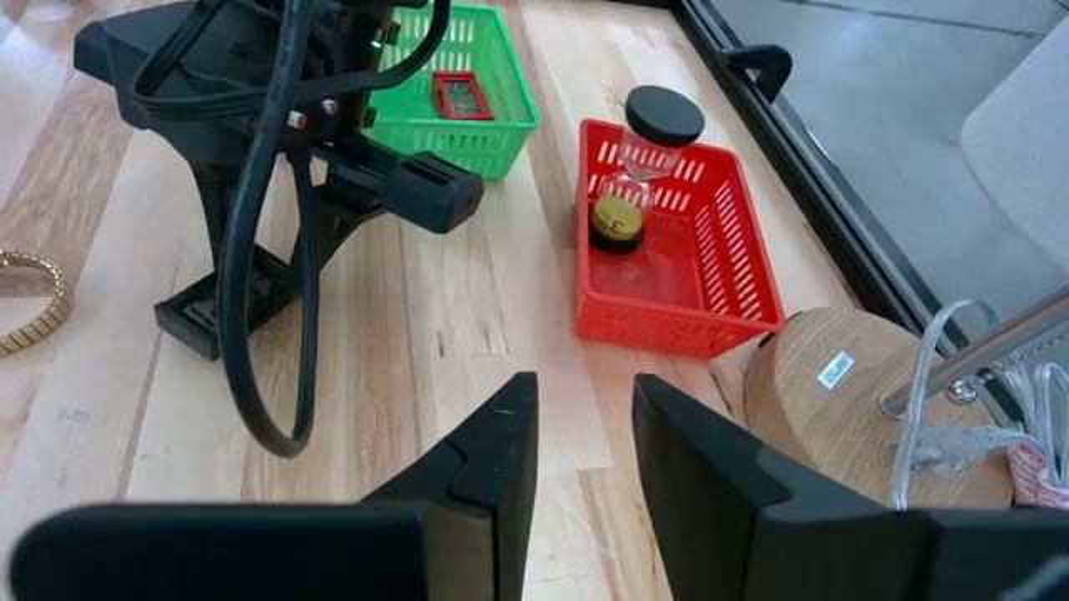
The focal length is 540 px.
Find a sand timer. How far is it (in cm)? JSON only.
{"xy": [665, 122], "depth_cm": 29.9}
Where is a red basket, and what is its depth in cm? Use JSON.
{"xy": [655, 286], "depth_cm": 36.2}
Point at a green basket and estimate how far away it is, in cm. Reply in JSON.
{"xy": [480, 144], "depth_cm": 35.4}
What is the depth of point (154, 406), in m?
0.248
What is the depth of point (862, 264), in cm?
39.7
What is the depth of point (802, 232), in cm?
43.2
